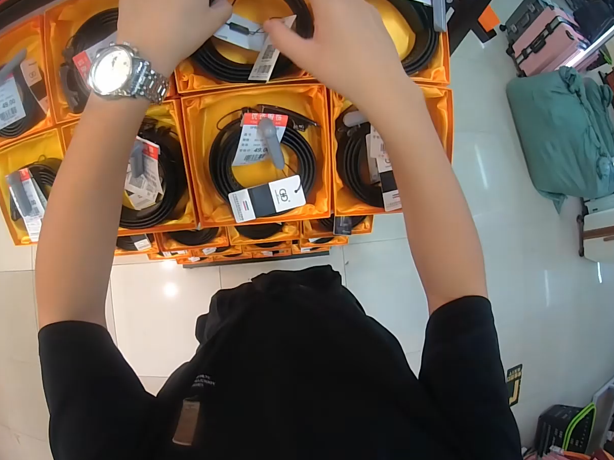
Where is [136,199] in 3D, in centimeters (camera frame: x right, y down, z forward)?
(-21.6, -3.9, 35.5)

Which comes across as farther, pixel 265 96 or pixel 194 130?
pixel 265 96

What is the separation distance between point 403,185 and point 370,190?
0.259 ft

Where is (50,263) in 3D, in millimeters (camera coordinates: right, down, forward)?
(-200, 27, 184)

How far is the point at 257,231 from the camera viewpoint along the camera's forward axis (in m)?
0.631

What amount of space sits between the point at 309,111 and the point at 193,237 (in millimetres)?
400

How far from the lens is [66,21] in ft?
0.727

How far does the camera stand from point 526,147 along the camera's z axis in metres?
1.726

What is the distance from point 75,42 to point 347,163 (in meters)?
0.341

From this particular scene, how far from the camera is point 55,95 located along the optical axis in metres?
0.245

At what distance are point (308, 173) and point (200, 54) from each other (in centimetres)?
17.6

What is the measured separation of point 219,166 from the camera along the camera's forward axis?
32.0cm

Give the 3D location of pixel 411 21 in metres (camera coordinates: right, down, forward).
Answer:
(0.136, -0.247, 0.299)

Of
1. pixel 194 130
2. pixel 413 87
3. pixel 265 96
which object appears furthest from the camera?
pixel 265 96

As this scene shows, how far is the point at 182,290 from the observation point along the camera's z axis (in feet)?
13.431

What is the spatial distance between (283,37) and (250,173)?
0.179 metres

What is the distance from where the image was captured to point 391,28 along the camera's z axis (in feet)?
1.020

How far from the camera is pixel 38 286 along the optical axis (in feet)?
0.612

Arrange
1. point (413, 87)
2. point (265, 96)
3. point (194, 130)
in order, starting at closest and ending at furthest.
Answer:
point (413, 87)
point (194, 130)
point (265, 96)

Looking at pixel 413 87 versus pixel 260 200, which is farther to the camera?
pixel 260 200

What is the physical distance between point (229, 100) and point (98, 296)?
257 mm

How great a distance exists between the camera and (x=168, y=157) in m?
0.315
